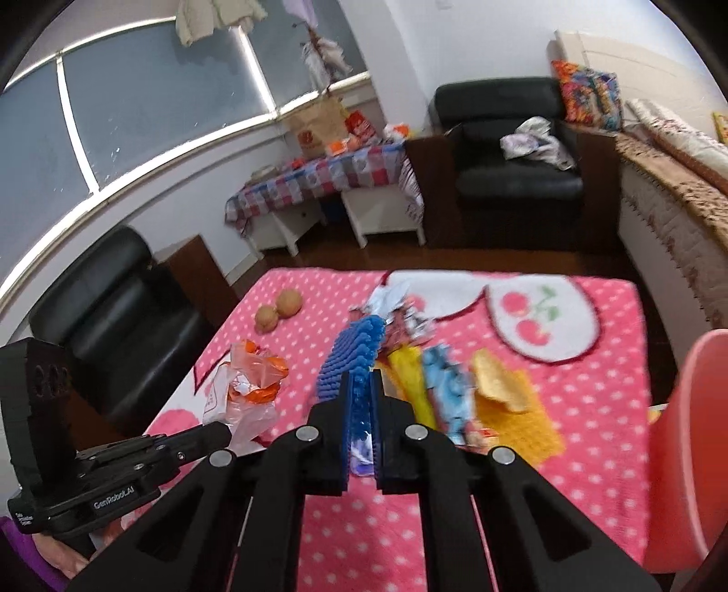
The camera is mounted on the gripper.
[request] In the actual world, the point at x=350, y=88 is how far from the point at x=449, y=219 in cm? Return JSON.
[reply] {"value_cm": 124.4}
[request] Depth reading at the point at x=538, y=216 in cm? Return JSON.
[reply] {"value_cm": 92.8}
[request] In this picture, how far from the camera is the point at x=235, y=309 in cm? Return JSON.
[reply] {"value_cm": 40.0}
